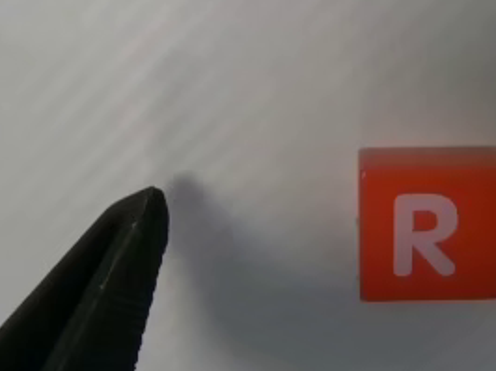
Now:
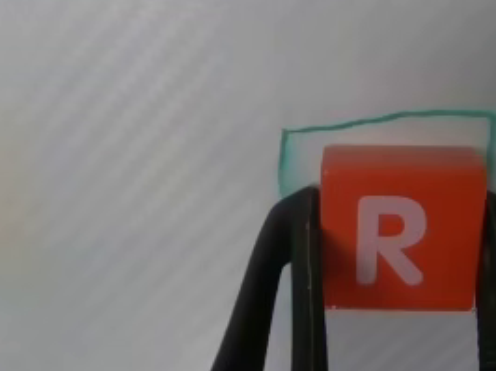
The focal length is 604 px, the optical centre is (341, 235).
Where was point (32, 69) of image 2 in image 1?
out of view
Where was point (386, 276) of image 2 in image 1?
moved
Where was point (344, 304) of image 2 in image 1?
on the gripper
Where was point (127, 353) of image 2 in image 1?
out of view
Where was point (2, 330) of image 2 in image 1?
out of view
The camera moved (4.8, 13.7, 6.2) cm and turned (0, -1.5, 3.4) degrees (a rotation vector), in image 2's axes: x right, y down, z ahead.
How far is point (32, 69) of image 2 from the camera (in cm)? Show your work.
In image 1: out of view, so can't triangulate
Estimated depth ~ 11.4 cm
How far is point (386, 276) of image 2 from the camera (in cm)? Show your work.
In image 1: it moved, so can't triangulate
Estimated depth ~ 11.3 cm
